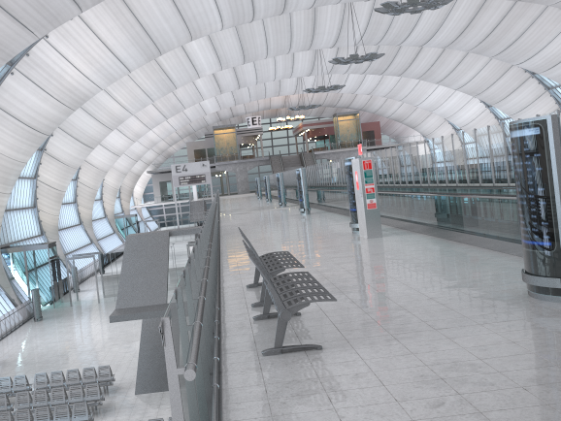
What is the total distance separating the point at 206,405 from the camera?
517 centimetres

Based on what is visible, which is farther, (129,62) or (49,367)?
(129,62)

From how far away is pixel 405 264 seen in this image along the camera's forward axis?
1360 centimetres

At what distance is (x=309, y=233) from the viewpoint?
76.6 feet

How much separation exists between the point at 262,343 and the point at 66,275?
1868 inches

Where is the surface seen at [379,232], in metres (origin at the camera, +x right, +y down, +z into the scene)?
(2.21, 0.49, 19.46)

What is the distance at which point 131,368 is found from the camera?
3267 centimetres

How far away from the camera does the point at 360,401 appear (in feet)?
19.2

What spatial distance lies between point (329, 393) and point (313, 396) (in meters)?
0.12

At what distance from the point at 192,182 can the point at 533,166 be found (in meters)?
26.5

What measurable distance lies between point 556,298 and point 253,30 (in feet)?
187

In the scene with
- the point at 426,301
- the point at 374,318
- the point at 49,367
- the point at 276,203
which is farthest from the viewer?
the point at 276,203

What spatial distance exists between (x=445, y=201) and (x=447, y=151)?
210 inches

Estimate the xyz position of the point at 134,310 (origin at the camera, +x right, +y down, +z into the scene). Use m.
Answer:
(-4.60, 3.16, 27.01)

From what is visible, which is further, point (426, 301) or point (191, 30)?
point (191, 30)

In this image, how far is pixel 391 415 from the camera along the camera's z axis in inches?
214

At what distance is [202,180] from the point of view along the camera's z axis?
34.7 meters

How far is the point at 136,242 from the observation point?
32.6m

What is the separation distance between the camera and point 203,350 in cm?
613

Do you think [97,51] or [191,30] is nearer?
[97,51]

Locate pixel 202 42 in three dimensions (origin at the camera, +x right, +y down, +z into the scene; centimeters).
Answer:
(-581, -1251, 6339)

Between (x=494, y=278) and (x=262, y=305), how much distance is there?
2.94m

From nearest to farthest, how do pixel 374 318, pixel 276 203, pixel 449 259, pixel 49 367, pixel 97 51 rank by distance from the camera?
pixel 374 318 → pixel 449 259 → pixel 49 367 → pixel 97 51 → pixel 276 203
